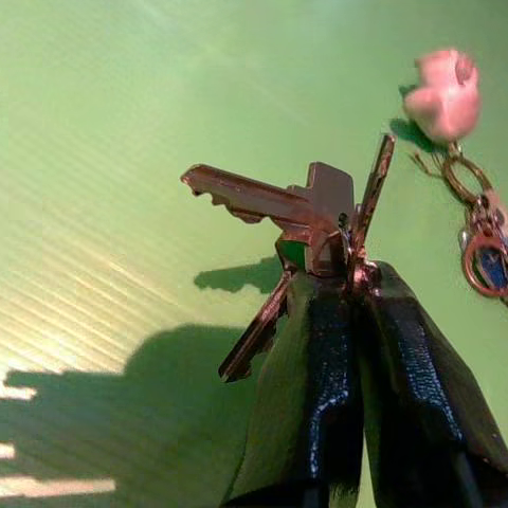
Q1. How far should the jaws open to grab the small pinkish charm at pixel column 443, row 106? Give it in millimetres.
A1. about 29mm

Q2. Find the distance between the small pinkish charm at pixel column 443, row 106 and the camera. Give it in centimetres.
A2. about 16.7cm

